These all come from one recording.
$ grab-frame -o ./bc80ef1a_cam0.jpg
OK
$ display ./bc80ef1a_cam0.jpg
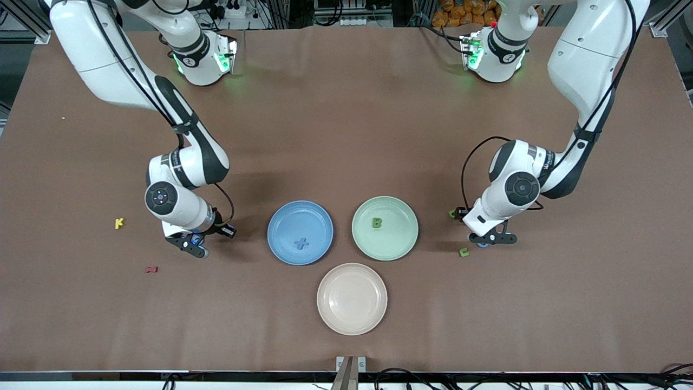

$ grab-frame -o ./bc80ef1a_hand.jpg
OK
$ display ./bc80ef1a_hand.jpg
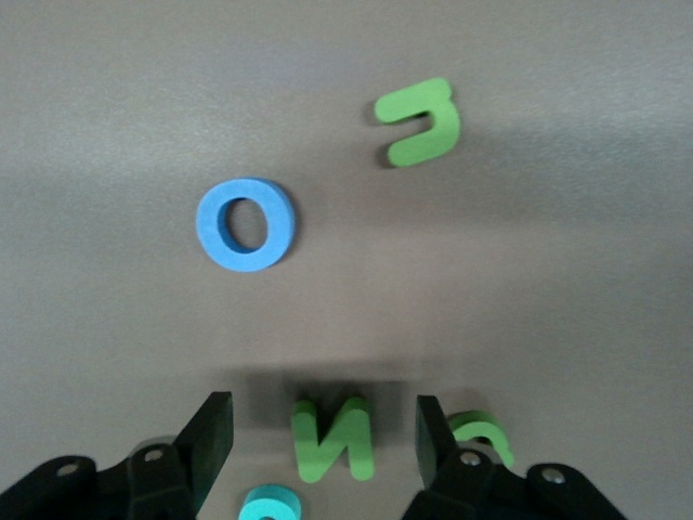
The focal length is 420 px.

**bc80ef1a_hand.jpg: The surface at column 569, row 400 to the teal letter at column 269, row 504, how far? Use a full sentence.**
The distance separating the surface at column 569, row 400 and the teal letter at column 269, row 504 is roughly 12.3 centimeters.

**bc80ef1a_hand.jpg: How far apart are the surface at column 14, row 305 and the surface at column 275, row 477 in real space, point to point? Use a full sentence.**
In the real scene, the surface at column 14, row 305 and the surface at column 275, row 477 are separated by 12.2 centimeters, point to point.

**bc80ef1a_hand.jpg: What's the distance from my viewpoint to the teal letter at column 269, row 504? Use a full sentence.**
The range from the camera to the teal letter at column 269, row 504 is 16.5 centimeters.

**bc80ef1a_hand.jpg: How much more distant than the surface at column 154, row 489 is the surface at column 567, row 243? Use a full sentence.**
Taking the surface at column 154, row 489 as the reference, the surface at column 567, row 243 is farther away by 5.3 centimeters.

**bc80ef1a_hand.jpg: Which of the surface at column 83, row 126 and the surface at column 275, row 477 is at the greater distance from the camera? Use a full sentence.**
Depth comparison of the surface at column 83, row 126 and the surface at column 275, row 477: the farther is the surface at column 275, row 477.

